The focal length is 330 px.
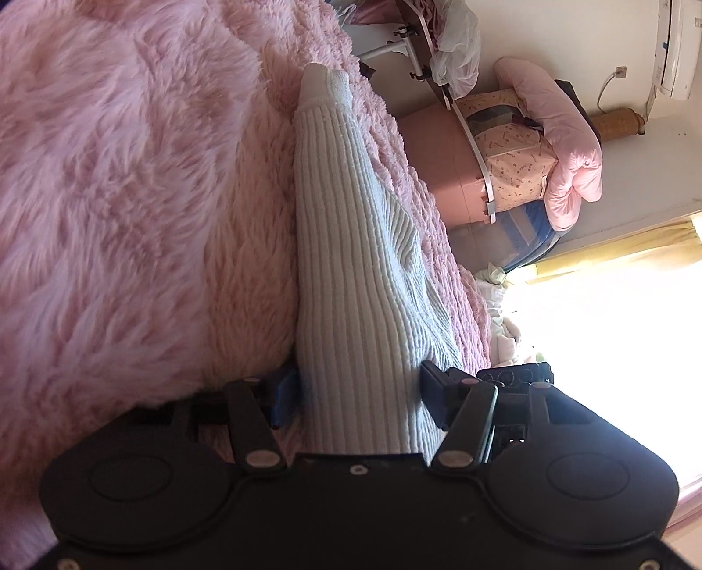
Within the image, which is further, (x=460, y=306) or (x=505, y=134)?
(x=505, y=134)

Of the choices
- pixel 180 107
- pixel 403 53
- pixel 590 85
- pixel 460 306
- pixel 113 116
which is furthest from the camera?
pixel 590 85

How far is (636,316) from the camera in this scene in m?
1.32

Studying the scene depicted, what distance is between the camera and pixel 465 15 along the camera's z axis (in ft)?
2.66

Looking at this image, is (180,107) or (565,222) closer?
(180,107)

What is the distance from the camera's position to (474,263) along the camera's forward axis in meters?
1.59

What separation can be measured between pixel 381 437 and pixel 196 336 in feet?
0.24

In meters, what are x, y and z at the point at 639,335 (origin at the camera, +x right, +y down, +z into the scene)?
(1.527, 0.271, 1.301)

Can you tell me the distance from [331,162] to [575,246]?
1.80m

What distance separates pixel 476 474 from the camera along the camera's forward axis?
0.06 metres

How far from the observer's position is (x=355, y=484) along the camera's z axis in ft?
0.18

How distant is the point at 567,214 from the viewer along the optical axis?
4.340 ft

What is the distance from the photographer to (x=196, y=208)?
98mm

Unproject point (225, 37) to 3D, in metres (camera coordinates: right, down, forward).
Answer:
(-0.067, -0.123, 0.117)

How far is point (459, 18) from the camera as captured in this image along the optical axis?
81.4cm

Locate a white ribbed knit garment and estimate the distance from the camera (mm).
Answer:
[351, 272], 135 mm

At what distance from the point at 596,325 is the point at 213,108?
1.89 metres

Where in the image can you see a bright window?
[614,329]

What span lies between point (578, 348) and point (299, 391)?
1.82 meters

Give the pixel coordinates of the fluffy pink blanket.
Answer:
[132, 197]
